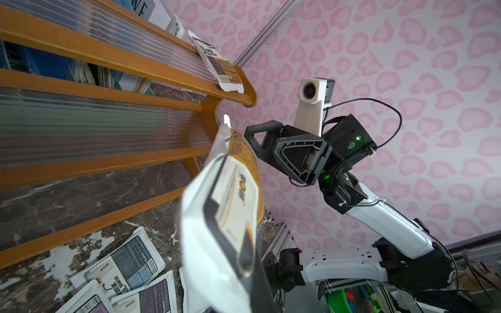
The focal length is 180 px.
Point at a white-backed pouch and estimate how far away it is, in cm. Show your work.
Position in the image: (131, 266)
Edges: (107, 255), (133, 289)
Size in pixels = sqrt((133 - 107)^2 + (289 - 255)^2) = 43 px
Real size ≈ 7.4 cm
Depth = focal length * real size / size in pixels = 180 * 7.4 / 43 = 31.0 cm
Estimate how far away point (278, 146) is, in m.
0.21
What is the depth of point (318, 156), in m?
0.24
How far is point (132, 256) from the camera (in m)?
0.34
